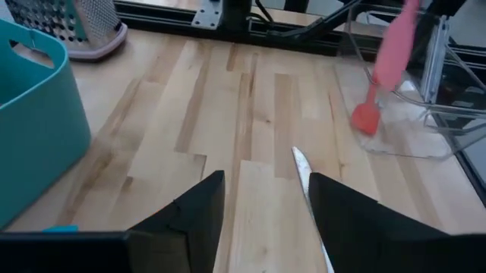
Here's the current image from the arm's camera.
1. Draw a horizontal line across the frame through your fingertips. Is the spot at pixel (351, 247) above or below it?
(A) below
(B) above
A
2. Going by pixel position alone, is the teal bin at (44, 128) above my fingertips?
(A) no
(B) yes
B
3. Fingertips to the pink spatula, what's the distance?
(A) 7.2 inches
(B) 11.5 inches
B
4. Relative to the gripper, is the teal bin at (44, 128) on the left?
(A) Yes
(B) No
A
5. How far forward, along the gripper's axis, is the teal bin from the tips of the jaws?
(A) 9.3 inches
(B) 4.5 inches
B
